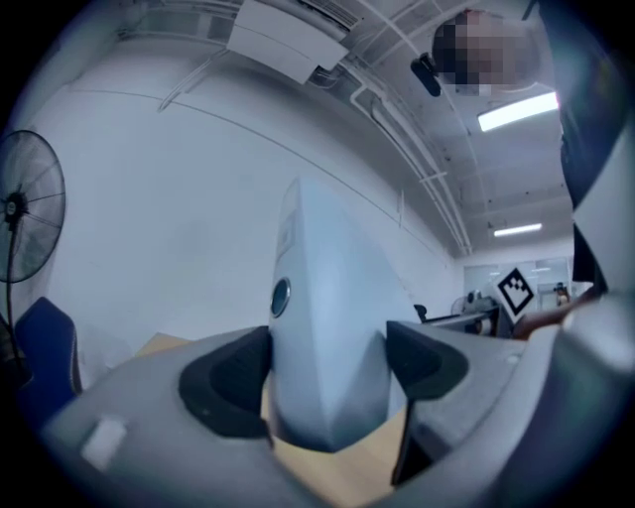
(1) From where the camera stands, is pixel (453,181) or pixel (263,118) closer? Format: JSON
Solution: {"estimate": "pixel (263,118)"}
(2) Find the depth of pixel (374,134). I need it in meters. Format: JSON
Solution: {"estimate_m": 1.94}
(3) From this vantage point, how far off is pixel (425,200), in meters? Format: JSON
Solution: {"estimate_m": 2.75}
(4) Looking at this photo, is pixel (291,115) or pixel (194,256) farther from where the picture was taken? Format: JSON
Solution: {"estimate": "pixel (291,115)"}
